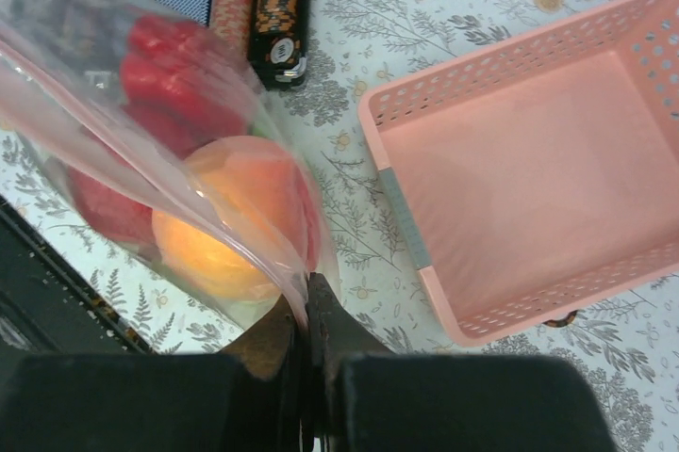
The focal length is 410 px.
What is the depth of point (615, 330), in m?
0.363
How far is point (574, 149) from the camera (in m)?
0.388
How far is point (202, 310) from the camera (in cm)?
38.3
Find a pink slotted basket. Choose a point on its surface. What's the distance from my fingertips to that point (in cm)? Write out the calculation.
Where the fingertips would meet: at (309, 280), depth ≈ 14.9 cm
Pink slotted basket: at (536, 140), depth ≈ 39.1 cm
Forward = object depth − fingertip depth = 39.1 − 14.9 = 24.2 cm
Right of the fingertips ≈ 21.8 cm
Down from the fingertips ≈ -10.5 cm
Distance = √(forward² + right² + down²) = √(24.2² + 21.8² + (-10.5)²) = 34.2 cm
